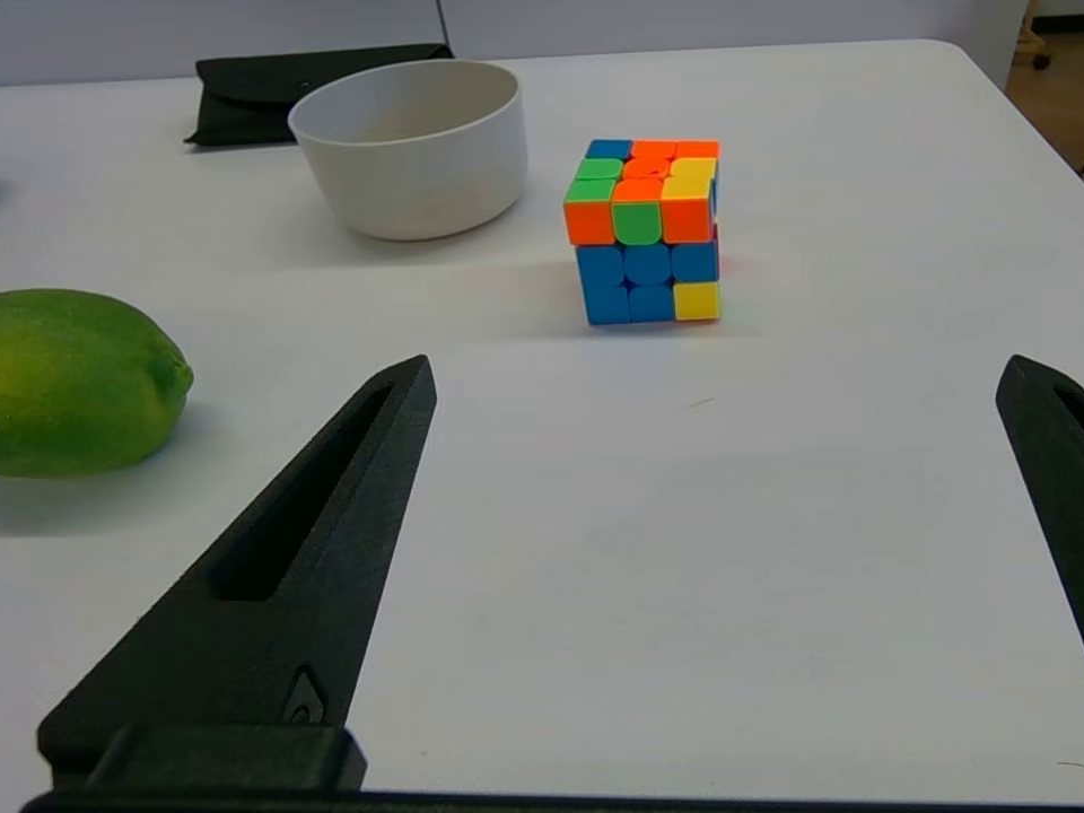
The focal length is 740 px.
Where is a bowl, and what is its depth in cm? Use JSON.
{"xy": [442, 103], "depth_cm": 41.3}
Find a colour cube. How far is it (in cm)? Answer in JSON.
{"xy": [641, 229], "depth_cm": 28.4}
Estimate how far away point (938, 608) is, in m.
0.206
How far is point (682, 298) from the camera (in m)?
0.306
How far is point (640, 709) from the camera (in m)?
0.188
